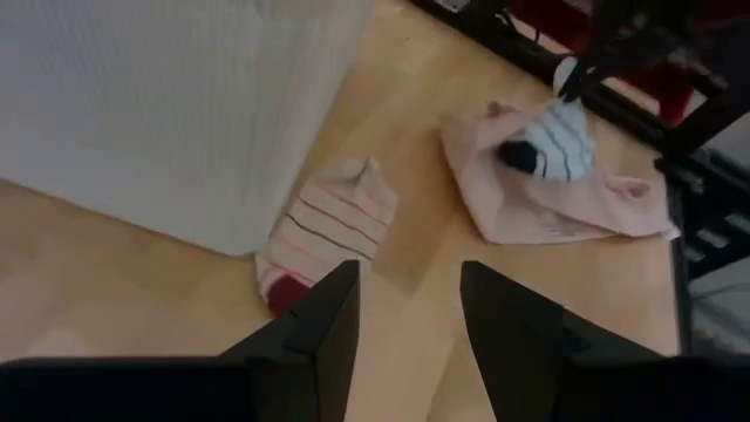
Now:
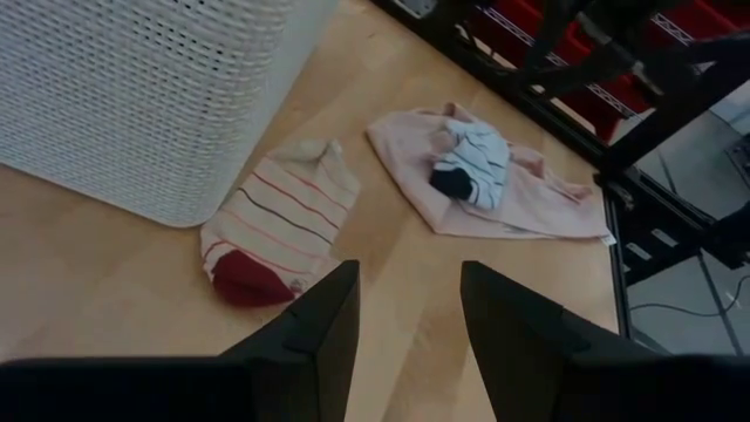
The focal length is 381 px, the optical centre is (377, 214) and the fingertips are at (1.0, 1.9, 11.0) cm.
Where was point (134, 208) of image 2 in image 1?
[196, 240]
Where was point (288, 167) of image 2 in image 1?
[330, 188]
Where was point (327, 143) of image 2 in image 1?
[365, 161]
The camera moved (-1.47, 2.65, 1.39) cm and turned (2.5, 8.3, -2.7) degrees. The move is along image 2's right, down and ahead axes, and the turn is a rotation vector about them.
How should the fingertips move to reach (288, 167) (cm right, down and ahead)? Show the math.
Same point in image 1: (330, 188)
Lens distortion: small
With the camera's turn undone = (330, 188) rotated by (-2.5, -8.3, 2.7) degrees = (274, 201)
Shift in y = 201 - 167 = 34 px
Pixels from centre = 201 - 214 = -13 px
Depth = (focal length * move down - pixels from centre * move ahead) / shift = (381 * 2.65 - (-13) * 1.39) / 34 = (1009.65 - (-18.07)) / 34 = 1027.72 / 34 = 30.2 cm
Right of the camera = (x - centre x) * depth / focal length = (288 - 377) * 30.2 / 381 = -7.1 cm
Down from the camera = (y - centre y) * depth / focal length = (167 - 214) * 30.2 / 381 = -3.7 cm
Offset = (right, down, depth) - fingertips = (-7.1, -3.7, 30.2) - (1.0, 1.9, 11.0) = (-8.1, -5.6, 19.2) cm
Would closing now pinch that exact spot? no
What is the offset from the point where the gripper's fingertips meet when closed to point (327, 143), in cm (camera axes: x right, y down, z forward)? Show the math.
Same point in image 1: (365, 161)
Lens distortion: small
With the camera's turn undone = (365, 161) rotated by (-2.5, -8.3, 2.7) degrees = (311, 175)
Shift in y = 175 - 143 = 32 px
Pixels from centre = 175 - 214 = -39 px
Depth = (focal length * move down - pixels from centre * move ahead) / shift = (381 * 2.65 - (-39) * 1.39) / 32 = (1009.65 - (-54.21)) / 32 = 1063.86 / 32 = 33.2 cm
Right of the camera = (x - centre x) * depth / focal length = (327 - 377) * 33.2 / 381 = -4.4 cm
Down from the camera = (y - centre y) * depth / focal length = (143 - 214) * 33.2 / 381 = -6.2 cm
Offset = (right, down, depth) - fingertips = (-4.4, -6.2, 33.2) - (1.0, 1.9, 11.0) = (-5.4, -8.1, 22.2) cm
Would closing now pinch that exact spot? no
